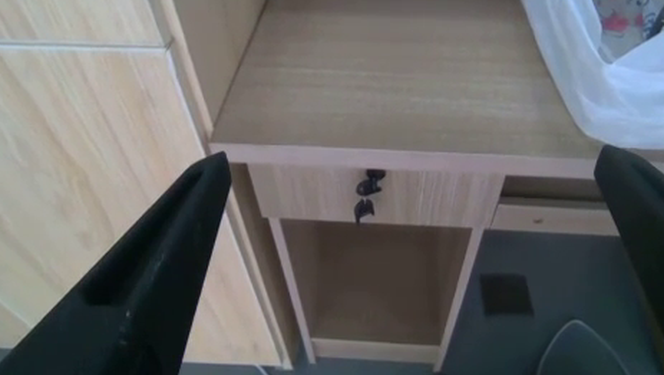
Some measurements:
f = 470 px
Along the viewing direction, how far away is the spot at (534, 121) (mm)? Around 467 mm.
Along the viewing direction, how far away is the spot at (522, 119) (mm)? Around 469 mm.
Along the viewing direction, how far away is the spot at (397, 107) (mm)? Around 487 mm.
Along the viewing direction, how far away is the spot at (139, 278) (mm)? Around 91 mm.
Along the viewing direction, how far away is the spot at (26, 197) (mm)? Around 555 mm.
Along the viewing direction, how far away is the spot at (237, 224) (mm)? Around 572 mm.
